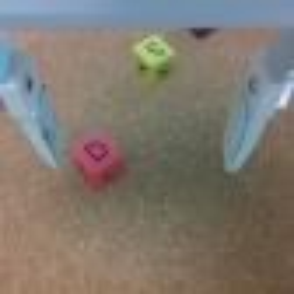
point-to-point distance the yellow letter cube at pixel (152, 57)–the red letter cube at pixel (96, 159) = 13.6 centimeters
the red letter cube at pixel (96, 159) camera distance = 33.0 centimeters
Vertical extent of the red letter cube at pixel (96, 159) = 3.6 centimeters
